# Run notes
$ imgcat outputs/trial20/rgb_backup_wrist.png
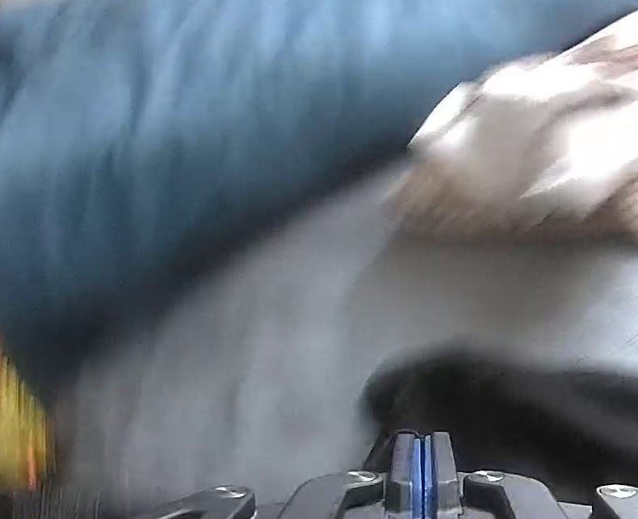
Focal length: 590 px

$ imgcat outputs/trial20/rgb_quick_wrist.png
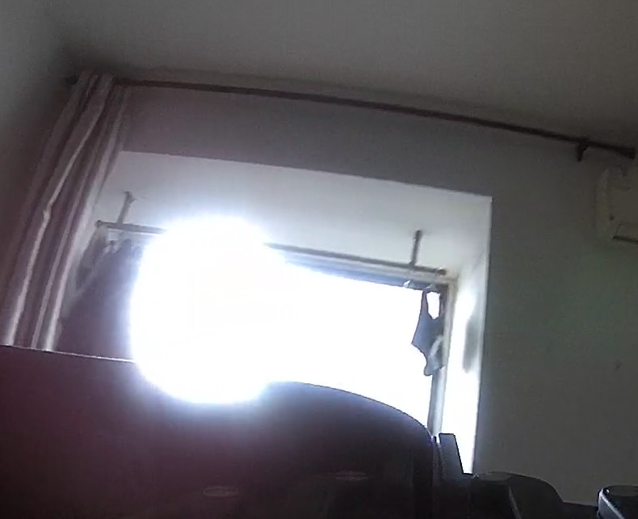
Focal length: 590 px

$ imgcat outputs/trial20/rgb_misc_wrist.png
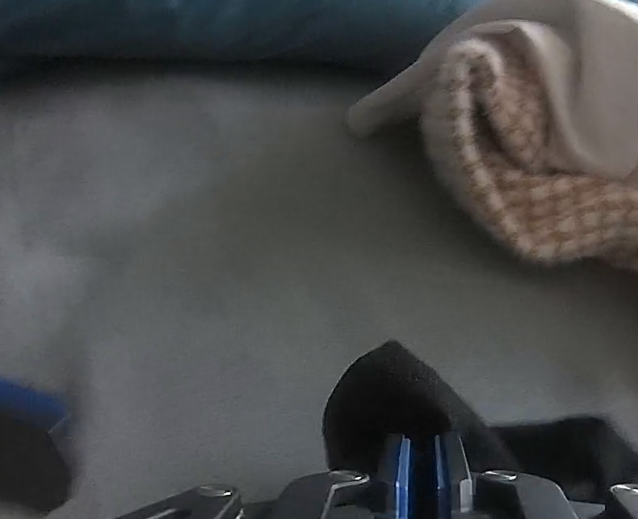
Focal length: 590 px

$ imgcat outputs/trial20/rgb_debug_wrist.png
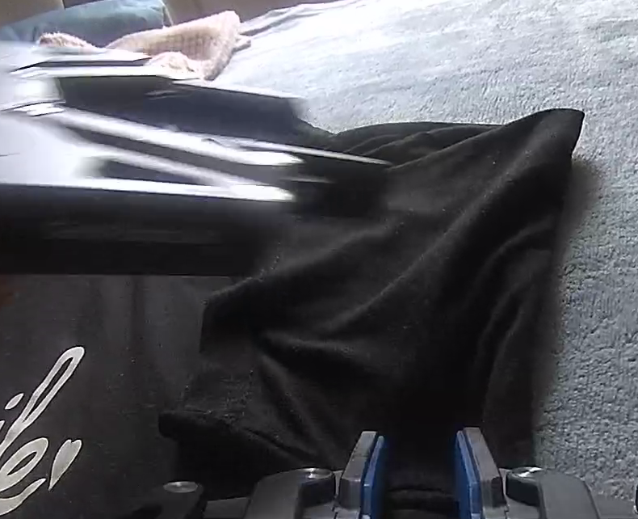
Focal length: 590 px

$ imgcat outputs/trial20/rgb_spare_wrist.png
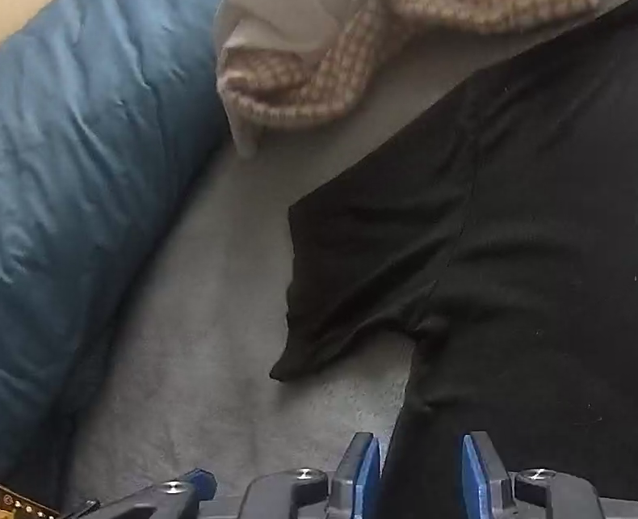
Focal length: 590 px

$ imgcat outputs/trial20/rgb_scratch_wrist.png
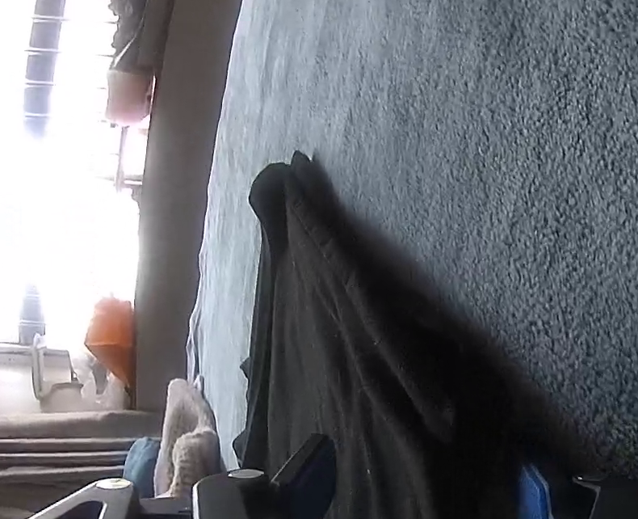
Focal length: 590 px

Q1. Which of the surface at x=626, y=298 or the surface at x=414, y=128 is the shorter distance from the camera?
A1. The surface at x=626, y=298.

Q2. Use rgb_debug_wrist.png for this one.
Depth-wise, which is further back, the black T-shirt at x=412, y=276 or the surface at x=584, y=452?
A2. The black T-shirt at x=412, y=276.

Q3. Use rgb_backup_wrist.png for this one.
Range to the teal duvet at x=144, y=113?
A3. 54.5 cm.

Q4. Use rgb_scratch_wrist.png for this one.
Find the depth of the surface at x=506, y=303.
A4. 12.2 cm.

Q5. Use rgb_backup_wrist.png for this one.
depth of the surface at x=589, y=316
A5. 32.2 cm.

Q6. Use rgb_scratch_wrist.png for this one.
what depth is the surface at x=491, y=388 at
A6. 11.8 cm.

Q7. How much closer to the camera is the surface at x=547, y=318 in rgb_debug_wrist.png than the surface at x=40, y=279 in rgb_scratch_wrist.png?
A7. 215.8 cm.

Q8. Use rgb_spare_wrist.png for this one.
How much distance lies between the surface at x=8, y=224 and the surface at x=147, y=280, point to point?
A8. 17.0 cm.

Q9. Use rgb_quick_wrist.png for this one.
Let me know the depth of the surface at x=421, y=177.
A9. 214.2 cm.

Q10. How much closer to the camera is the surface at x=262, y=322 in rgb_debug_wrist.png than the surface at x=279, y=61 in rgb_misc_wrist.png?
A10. 25.9 cm.

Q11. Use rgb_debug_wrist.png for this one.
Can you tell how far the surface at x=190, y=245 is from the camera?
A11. 12.5 cm.

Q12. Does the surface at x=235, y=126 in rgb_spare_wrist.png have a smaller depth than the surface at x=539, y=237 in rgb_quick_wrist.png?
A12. Yep.

